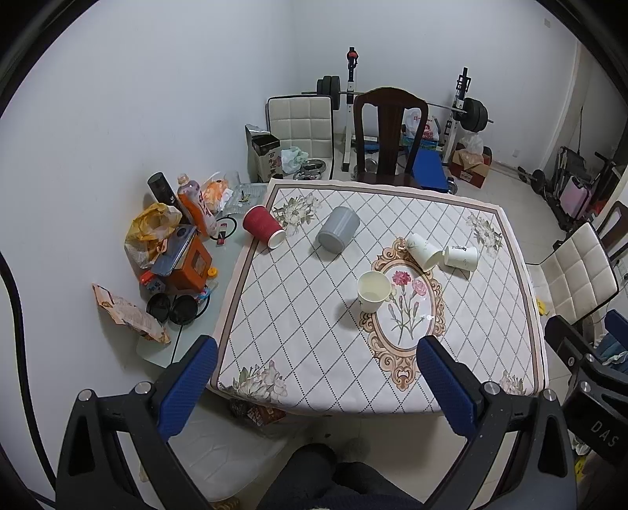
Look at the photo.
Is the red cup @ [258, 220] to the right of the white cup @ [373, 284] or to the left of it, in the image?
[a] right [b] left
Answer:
b
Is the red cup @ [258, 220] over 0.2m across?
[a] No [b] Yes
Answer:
a
